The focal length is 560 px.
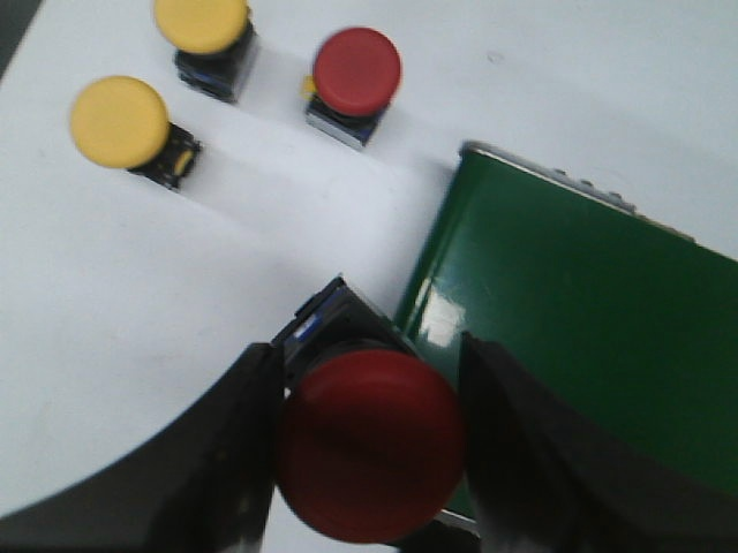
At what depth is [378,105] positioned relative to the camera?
241mm

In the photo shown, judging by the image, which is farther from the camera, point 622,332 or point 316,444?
point 622,332

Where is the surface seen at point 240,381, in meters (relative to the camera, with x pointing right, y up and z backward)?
(-0.023, -0.023, -0.101)

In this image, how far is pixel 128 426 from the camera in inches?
11.76

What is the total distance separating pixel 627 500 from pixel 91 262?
295 millimetres

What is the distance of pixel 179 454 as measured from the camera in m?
0.075

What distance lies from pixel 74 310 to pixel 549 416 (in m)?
0.278

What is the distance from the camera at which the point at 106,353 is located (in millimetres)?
299

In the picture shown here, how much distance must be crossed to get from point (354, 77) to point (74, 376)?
0.691ft

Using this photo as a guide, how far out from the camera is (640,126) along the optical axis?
33.0cm

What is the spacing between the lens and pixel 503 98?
323mm

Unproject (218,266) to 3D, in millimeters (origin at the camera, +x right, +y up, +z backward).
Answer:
(-82, -8, -305)

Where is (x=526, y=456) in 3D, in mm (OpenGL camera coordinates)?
(23, -31, -85)

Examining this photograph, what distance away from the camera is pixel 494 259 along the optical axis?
248 mm

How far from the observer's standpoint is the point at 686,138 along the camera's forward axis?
33.2 cm

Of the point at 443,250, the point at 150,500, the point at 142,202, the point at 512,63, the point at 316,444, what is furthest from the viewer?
the point at 512,63

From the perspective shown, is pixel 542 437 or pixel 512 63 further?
pixel 512 63

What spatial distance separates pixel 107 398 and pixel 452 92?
0.249 meters

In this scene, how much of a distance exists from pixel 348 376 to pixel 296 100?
23.5cm

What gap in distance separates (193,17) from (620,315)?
22.3 cm

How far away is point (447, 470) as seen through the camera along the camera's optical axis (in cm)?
10.7

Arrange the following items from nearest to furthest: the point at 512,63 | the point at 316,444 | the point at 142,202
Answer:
the point at 316,444
the point at 142,202
the point at 512,63

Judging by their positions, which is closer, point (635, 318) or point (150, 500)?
point (150, 500)
